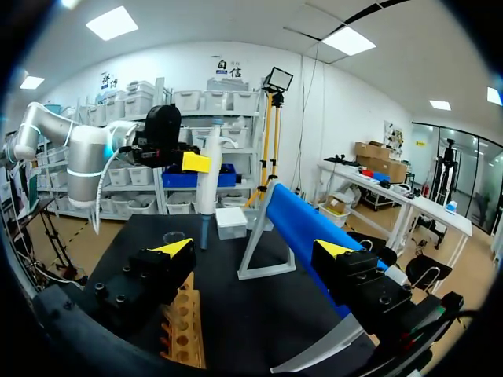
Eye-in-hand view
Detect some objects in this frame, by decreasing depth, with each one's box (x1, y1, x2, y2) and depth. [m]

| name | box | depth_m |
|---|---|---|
| cardboard box | [355, 142, 391, 160] | 2.568 |
| cardboard box | [357, 156, 407, 183] | 2.207 |
| white storage bin | [319, 203, 350, 228] | 1.950 |
| white storage bin | [167, 192, 193, 214] | 1.885 |
| white storage bin | [128, 195, 157, 214] | 1.779 |
| blue plastic bin | [162, 164, 237, 188] | 1.700 |
| white storage bin | [222, 127, 248, 148] | 1.697 |
| white storage bin | [232, 92, 259, 114] | 1.675 |
| white storage bin | [204, 91, 232, 112] | 1.632 |
| white storage bin | [129, 167, 153, 185] | 1.622 |
| white storage bin | [191, 128, 211, 149] | 1.580 |
| white storage bin | [112, 195, 132, 218] | 1.576 |
| white storage bin | [108, 167, 131, 186] | 1.534 |
| white storage bin | [174, 90, 201, 112] | 1.496 |
| white storage bin | [125, 92, 153, 116] | 1.385 |
| white storage bin | [127, 81, 155, 97] | 1.279 |
| white storage bin | [215, 207, 248, 240] | 0.561 |

